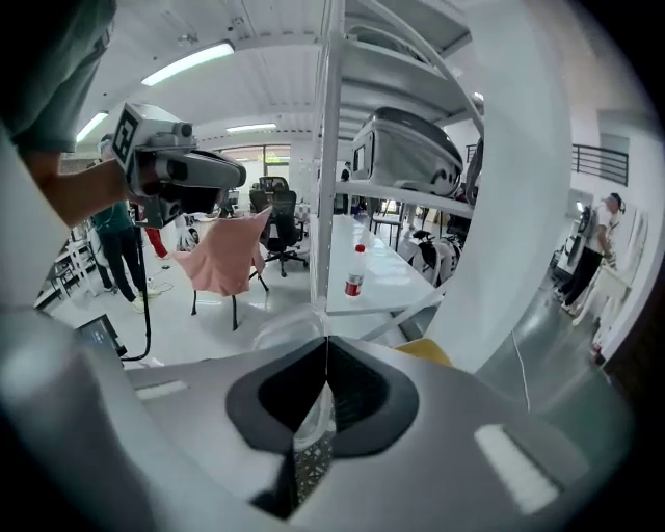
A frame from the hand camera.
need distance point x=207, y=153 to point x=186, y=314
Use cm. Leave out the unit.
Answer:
176.1
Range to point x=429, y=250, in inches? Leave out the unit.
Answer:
40.6
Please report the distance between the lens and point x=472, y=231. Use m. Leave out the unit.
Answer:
0.387
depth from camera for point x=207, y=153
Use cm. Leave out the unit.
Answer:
14.7
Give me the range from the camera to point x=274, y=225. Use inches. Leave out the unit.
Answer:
67.8
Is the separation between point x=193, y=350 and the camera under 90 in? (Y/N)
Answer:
Y.
